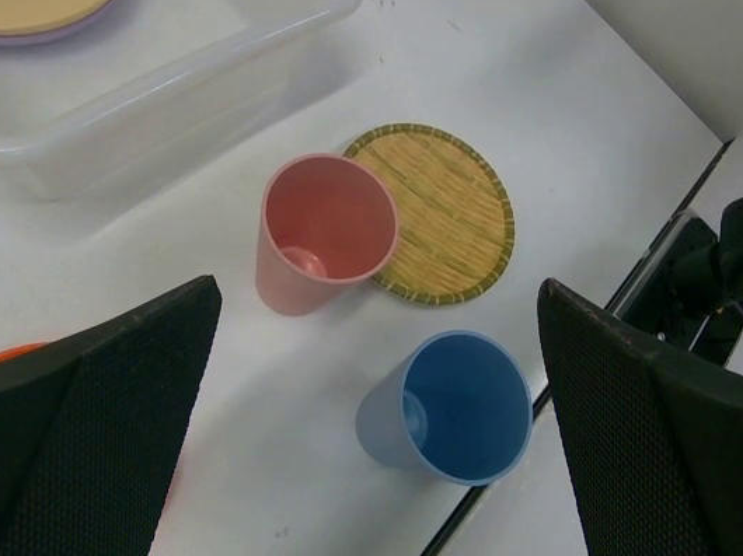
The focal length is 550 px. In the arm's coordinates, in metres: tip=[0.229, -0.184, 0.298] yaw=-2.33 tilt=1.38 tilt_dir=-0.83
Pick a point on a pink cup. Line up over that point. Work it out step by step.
Pink cup: at (330, 233)
Where the gripper would land: (247, 426)
Offset right in the image ≈ 0.037 m
Offset up in the image ≈ 0.133 m
Image right, in the arm's axes = (cos(yaw), sin(yaw)) = (cos(-2.33), sin(-2.33)) = (-0.688, -0.725)
Image up, in the arm's axes = (-sin(yaw), cos(yaw)) = (0.725, -0.688)
Move = offset right × image right + offset up × image up = 0.037 × (-0.688, -0.725) + 0.133 × (0.725, -0.688) = (0.071, -0.118) m
New position = tip + move = (0.229, -0.184) + (0.071, -0.118) = (0.300, -0.302) m
Distance to move = √(0.071² + (-0.118)²) = 0.138 m
Already lined up (within 0.02 m)? 0.138 ≥ 0.02, so no
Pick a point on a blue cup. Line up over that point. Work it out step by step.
Blue cup: at (450, 415)
Where the gripper would land: (247, 426)
Offset right in the image ≈ 0.140 m
Offset up in the image ≈ 0.010 m
Image right, in the arm's axes = (cos(yaw), sin(yaw)) = (cos(-2.33), sin(-2.33)) = (-0.688, -0.725)
Image up, in the arm's axes = (-sin(yaw), cos(yaw)) = (0.725, -0.688)
Move = offset right × image right + offset up × image up = 0.140 × (-0.688, -0.725) + 0.010 × (0.725, -0.688) = (-0.089, -0.108) m
New position = tip + move = (0.229, -0.184) + (-0.089, -0.108) = (0.140, -0.292) m
Distance to move = √((-0.089)² + (-0.108)²) = 0.140 m
Already lined up (within 0.02 m)? 0.140 ≥ 0.02, so no
